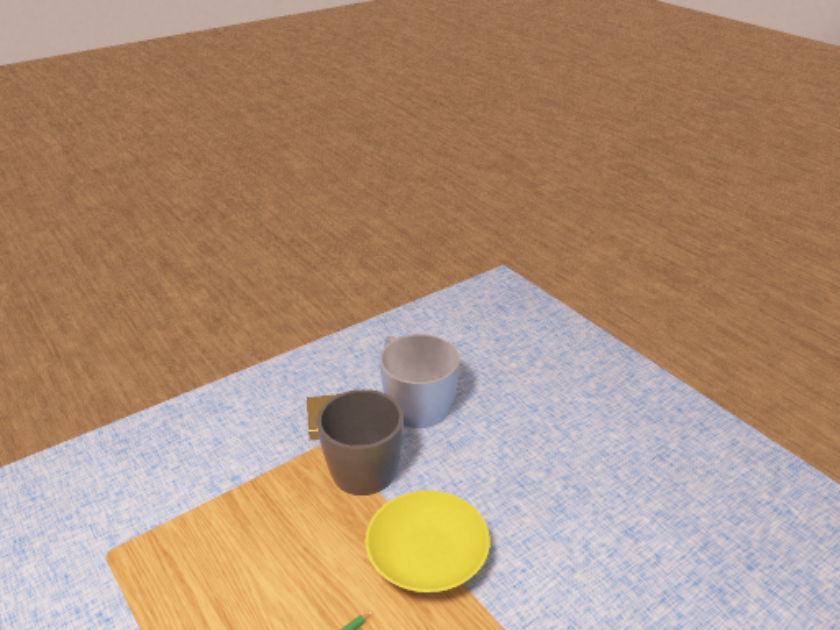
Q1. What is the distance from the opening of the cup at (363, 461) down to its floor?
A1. 0.074 m

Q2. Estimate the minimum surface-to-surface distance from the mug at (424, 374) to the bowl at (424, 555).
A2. 0.117 m

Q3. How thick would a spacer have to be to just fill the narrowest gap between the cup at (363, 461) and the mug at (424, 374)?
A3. 0.032 m

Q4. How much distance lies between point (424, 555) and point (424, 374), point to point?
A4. 0.267 m

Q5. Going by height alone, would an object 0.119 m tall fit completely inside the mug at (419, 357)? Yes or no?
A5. no

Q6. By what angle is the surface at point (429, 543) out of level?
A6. 0°

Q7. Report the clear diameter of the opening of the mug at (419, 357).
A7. 0.089 m

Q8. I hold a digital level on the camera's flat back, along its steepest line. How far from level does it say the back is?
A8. 55°

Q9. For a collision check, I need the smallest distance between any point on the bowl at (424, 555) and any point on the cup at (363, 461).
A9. 0.031 m

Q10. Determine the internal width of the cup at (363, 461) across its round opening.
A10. 0.084 m

